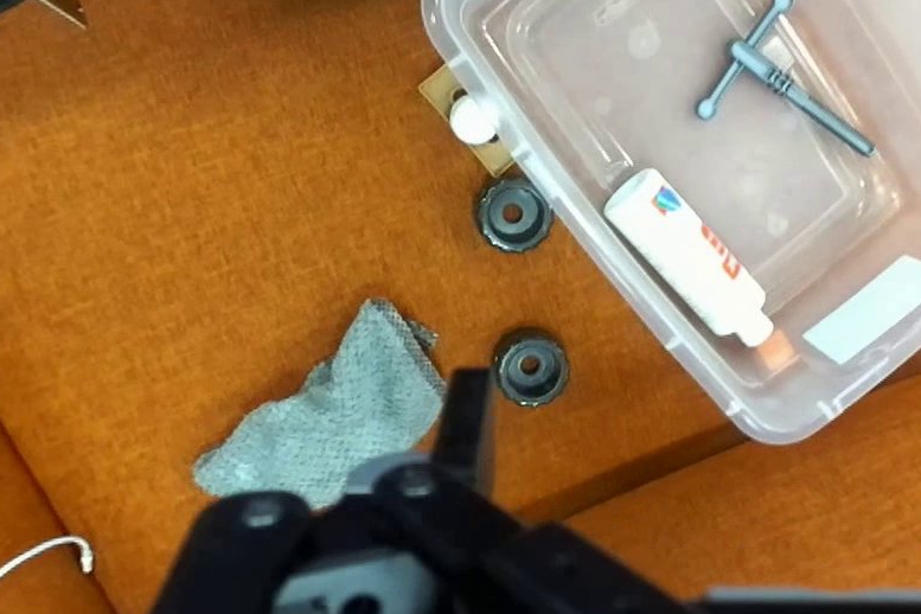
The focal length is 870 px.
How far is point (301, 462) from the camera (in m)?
0.638
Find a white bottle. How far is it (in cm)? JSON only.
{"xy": [686, 251], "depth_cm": 64.0}
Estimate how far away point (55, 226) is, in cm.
60.9
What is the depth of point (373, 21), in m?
0.630
